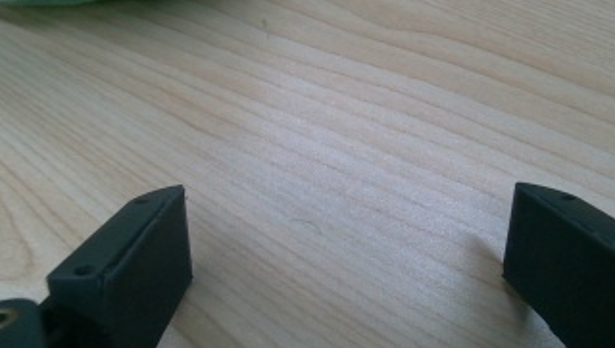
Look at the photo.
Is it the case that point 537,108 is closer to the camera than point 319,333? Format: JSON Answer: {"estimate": false}
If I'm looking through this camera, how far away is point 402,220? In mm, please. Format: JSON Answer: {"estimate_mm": 108}
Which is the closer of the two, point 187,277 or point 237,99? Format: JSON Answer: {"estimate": "point 187,277"}
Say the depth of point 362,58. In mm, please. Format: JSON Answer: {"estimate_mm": 137}
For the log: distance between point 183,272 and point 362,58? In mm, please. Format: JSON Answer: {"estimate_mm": 87}
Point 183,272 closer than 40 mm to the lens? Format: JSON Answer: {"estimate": false}
